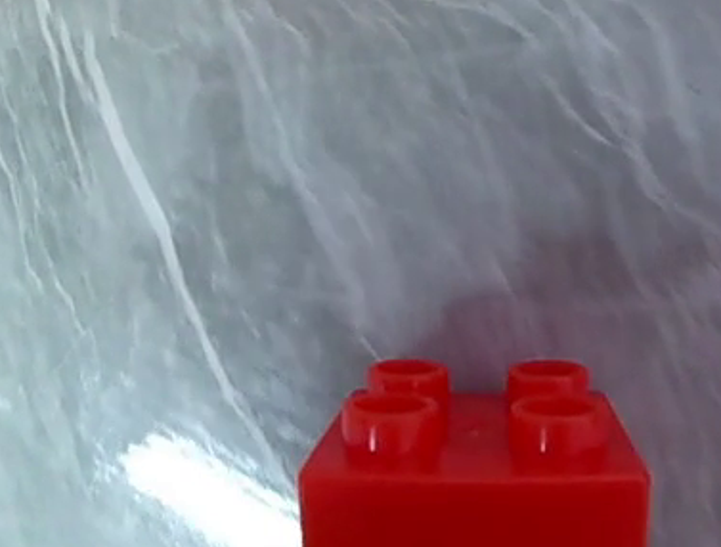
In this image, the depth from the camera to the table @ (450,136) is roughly 0.101 meters.
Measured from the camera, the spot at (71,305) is 0.118 meters away.
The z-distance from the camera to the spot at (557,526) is 0.065 meters.
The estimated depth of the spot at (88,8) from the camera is 0.113 meters.
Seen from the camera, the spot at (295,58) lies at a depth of 0.105 meters.
